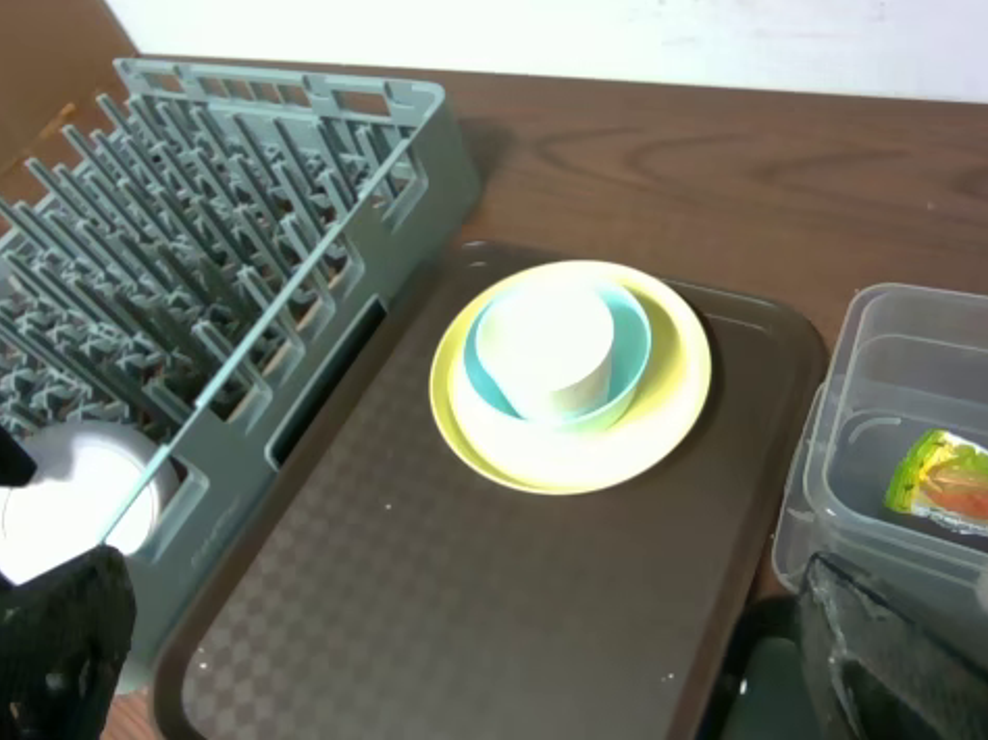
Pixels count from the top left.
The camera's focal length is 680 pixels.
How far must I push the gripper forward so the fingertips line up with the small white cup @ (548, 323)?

28.4 centimeters

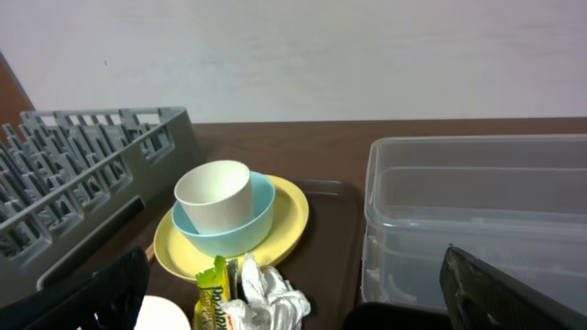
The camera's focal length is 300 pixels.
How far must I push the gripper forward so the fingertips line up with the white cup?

20.7 centimeters

